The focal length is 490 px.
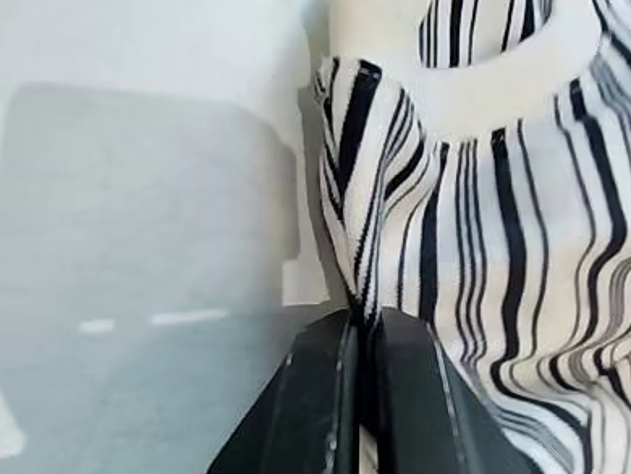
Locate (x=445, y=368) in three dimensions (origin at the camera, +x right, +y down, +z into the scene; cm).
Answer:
(1.9, 1.9, 7.0)

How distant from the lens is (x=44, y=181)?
0.321 feet

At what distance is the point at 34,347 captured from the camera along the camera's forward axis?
8.9 cm

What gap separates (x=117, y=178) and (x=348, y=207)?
0.149 feet

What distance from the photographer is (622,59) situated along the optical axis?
149mm

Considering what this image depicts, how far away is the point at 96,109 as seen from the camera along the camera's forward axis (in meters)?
0.105

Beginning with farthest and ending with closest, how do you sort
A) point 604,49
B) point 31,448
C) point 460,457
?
1. point 604,49
2. point 31,448
3. point 460,457

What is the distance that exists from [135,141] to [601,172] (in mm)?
108

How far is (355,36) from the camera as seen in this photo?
0.121 m

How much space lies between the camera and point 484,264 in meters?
0.107

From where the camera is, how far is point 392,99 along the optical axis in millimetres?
107

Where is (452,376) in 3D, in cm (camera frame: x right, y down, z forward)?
(2.0, 2.0, 6.9)

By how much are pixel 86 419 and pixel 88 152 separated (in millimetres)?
50

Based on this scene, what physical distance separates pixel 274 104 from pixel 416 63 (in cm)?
3.8

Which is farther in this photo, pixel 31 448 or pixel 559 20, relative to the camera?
pixel 559 20

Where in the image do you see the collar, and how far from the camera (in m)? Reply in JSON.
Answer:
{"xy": [505, 94], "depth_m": 0.132}

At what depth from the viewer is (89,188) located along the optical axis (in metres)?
0.101

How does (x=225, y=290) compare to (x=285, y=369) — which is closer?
(x=285, y=369)
